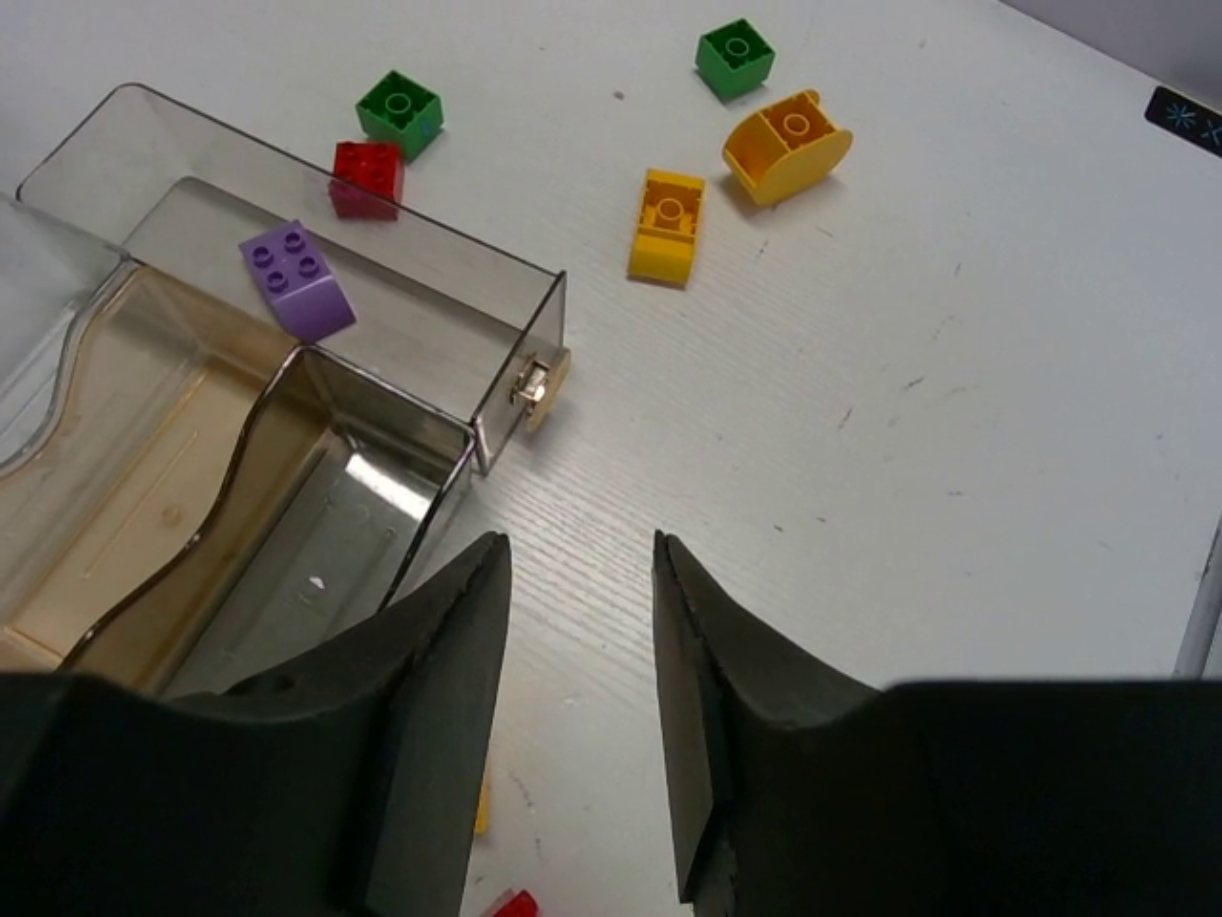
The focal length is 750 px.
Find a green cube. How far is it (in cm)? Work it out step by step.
Pixel: (401, 113)
Opposite edges: (367, 95), (436, 135)
Span in pixels = sqrt((436 - 367)^2 + (135 - 95)^2) = 80 px
Physical span ≈ 4.0 cm
Distance = focal length * physical span / span in pixels = 750 * 4.0 / 80 = 37.5 cm
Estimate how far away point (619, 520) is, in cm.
35.0
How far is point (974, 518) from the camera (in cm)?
36.4
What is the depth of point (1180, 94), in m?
0.47
